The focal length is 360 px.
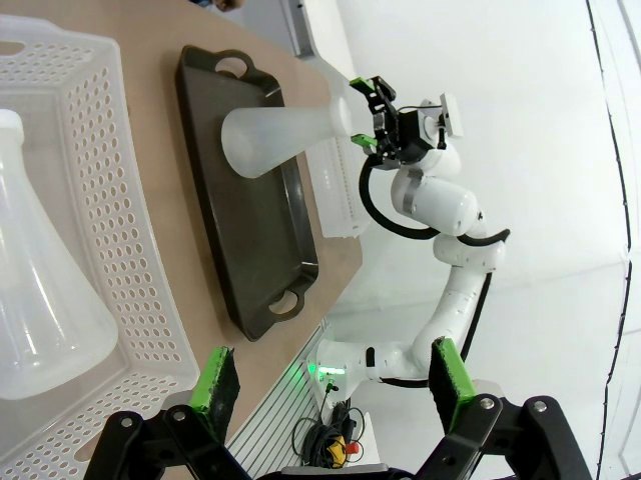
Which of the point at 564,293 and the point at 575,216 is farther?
the point at 564,293

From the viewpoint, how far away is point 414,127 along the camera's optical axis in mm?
551

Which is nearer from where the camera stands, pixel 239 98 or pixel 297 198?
pixel 239 98

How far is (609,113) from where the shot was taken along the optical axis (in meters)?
1.291

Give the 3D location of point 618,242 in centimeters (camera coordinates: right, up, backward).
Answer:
(162.2, 1.0, -149.0)

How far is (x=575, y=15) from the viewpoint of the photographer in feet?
3.780

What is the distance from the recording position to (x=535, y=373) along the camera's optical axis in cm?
185.7

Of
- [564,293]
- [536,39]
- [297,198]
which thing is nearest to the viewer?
[297,198]

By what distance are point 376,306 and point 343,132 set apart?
1.561 metres

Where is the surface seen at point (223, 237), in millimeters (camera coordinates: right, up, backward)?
(-124, 9, -460)

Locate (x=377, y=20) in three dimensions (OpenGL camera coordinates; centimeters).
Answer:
(25.9, 100.5, -140.0)

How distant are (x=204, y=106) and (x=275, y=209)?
8.66 inches

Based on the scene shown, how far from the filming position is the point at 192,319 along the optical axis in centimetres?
38.7

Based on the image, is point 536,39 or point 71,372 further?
point 536,39

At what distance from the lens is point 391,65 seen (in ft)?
4.788

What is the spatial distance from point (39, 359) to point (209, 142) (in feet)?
1.192

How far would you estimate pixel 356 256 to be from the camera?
1.028 metres

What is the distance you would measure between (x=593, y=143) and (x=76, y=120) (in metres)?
1.942

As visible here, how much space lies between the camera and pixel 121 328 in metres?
0.284

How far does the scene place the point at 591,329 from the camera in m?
1.687

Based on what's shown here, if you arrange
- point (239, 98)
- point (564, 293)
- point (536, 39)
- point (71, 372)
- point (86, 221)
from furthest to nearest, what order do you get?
point (564, 293), point (536, 39), point (239, 98), point (86, 221), point (71, 372)

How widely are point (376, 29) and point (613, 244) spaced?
5.405ft

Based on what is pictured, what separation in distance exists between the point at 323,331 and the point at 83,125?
0.995m
